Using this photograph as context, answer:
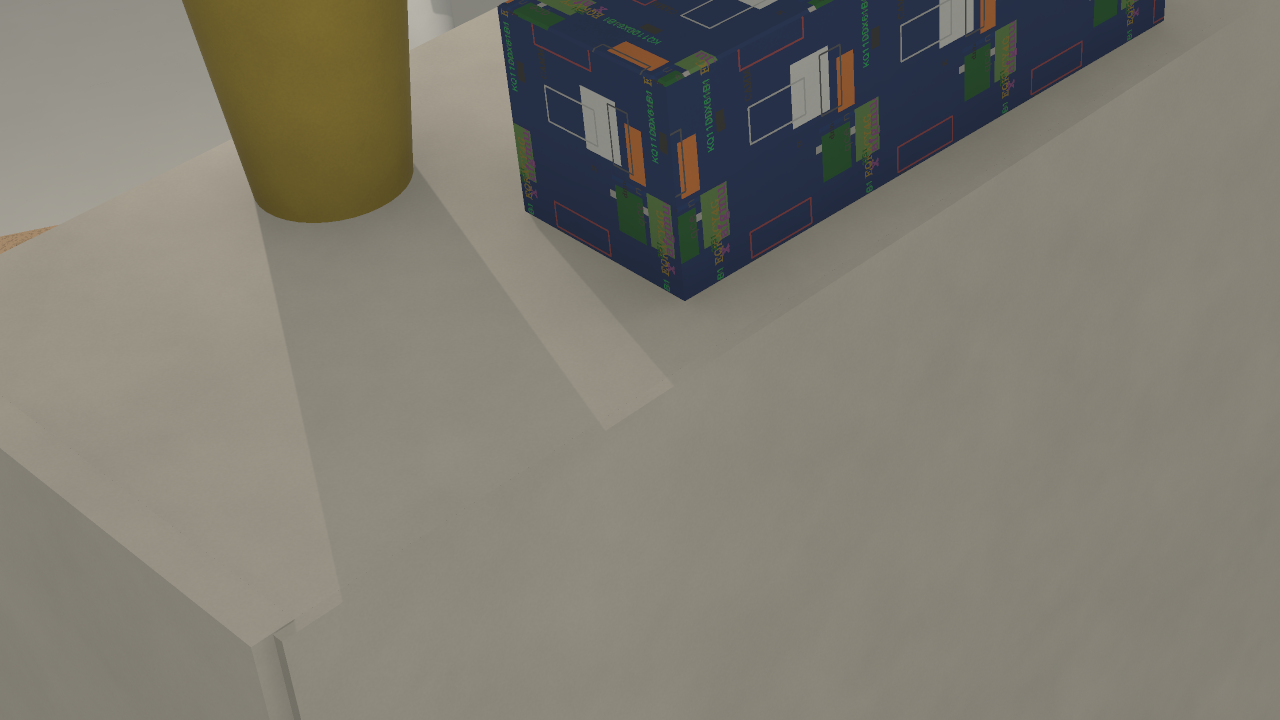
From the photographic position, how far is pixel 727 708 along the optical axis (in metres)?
0.647

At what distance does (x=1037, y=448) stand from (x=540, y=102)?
0.705ft

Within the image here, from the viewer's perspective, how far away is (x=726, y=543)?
61.4cm

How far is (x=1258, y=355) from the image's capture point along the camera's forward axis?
2.646 ft

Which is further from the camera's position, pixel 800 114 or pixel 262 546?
pixel 800 114

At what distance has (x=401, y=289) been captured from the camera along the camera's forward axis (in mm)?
616

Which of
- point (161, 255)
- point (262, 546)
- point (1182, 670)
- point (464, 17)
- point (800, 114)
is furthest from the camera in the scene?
point (464, 17)

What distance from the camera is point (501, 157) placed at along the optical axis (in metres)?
0.669

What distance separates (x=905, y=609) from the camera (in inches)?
27.46

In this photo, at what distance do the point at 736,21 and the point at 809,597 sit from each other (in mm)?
177

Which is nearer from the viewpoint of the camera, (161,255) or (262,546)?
(262,546)

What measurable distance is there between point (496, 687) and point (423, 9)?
1.227m

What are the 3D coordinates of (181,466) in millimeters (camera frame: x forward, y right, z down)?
(560, -116, 27)

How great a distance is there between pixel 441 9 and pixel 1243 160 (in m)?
1.085

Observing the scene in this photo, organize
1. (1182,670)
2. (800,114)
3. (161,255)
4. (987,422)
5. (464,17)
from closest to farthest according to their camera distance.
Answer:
(800,114)
(161,255)
(987,422)
(1182,670)
(464,17)

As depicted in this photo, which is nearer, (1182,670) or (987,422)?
(987,422)

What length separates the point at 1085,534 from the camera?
0.765 m

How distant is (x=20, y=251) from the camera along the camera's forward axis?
2.129 feet

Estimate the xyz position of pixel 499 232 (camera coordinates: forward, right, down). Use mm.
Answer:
(635, -40, -37)

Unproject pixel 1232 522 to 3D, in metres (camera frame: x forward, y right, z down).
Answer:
(0.848, 0.227, 0.062)

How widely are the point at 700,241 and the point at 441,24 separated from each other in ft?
3.909

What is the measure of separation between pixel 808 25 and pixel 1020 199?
102 mm

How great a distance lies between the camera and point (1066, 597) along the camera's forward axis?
0.773m
